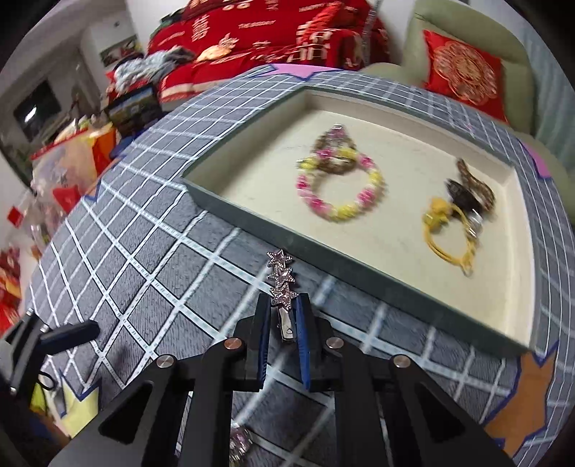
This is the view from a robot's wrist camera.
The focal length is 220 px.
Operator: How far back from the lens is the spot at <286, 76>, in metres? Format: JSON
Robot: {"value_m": 0.39}
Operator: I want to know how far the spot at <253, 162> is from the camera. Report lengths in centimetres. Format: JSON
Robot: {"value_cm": 21}
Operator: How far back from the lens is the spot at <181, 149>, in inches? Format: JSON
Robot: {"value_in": 10}
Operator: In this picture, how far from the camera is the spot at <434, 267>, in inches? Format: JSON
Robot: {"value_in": 5}
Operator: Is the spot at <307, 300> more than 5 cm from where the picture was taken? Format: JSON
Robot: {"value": true}
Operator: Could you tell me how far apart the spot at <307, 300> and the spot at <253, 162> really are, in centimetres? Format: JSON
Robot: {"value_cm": 15}
